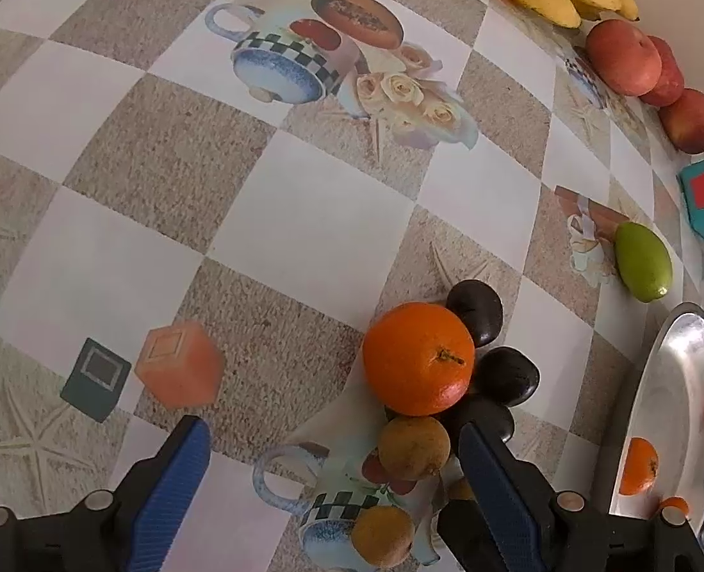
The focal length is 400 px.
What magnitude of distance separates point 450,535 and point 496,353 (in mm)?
75

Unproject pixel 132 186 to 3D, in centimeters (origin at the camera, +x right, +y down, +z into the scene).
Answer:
(-8.0, -3.8, 12.5)

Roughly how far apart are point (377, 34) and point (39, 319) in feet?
0.66

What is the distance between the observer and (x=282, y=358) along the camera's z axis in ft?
0.44

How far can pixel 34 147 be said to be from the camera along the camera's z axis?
0.11 meters

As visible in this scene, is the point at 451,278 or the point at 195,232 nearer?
the point at 195,232

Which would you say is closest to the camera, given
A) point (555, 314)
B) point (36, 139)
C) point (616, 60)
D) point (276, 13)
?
point (36, 139)

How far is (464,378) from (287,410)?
6.2cm

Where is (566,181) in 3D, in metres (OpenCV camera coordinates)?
(0.130, -0.065, 0.208)

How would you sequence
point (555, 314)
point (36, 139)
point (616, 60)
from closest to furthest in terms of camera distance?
1. point (36, 139)
2. point (555, 314)
3. point (616, 60)

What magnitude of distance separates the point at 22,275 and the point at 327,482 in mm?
137

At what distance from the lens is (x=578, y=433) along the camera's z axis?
18.3 centimetres

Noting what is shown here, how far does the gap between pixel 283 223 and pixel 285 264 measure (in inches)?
0.62

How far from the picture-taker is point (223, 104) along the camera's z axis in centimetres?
14.3

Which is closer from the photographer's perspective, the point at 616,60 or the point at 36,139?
the point at 36,139

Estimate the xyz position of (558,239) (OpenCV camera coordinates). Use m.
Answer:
(0.115, -0.027, 0.197)

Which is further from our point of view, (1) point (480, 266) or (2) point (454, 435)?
(1) point (480, 266)

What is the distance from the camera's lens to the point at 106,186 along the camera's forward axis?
0.12m

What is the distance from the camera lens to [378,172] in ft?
0.53

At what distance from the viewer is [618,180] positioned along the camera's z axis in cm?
23.5

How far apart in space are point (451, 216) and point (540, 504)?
0.420 feet

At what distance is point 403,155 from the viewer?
0.17m

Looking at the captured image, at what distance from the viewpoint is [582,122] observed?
22.9 cm
